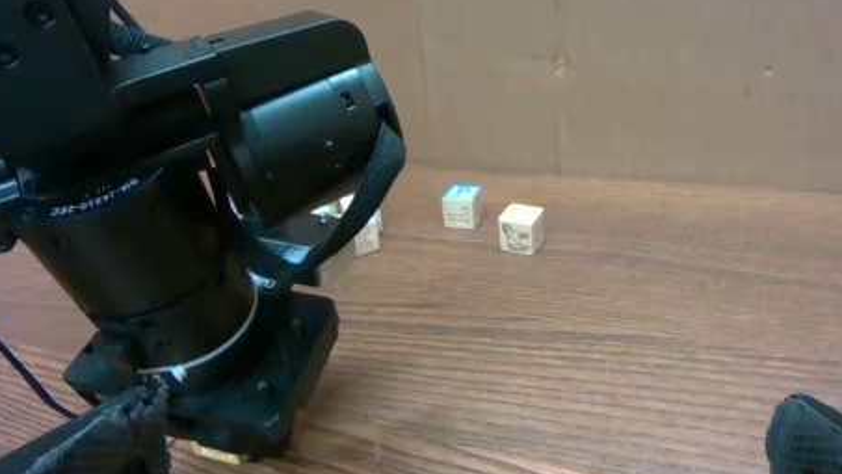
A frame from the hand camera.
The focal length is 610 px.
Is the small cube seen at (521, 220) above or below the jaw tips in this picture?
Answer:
In the picture, the small cube seen at (521, 220) is above the jaw tips.
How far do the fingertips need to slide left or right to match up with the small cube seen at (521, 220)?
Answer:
Close to 3.0 centimeters right.
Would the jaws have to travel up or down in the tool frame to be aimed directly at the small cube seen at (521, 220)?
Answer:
The gripper should go down.
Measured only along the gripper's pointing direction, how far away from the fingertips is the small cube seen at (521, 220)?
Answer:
37.0 centimeters in the pointing direction.
